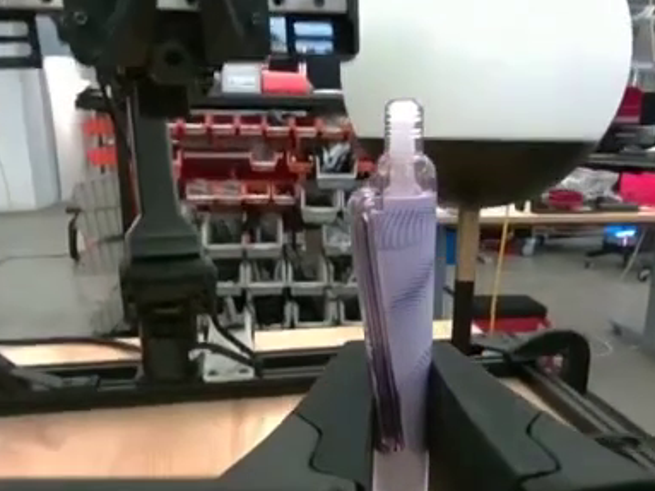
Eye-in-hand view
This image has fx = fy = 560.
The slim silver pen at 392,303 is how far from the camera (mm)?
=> 88 millimeters, roughly.
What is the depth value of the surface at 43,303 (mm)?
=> It's about 3305 millimeters away.
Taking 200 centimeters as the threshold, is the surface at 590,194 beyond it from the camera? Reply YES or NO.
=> YES
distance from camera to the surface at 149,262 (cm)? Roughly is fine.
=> Around 50 centimeters.
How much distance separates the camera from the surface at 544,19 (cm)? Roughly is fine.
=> Around 33 centimeters.
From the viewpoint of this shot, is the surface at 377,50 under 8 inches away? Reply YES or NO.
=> NO
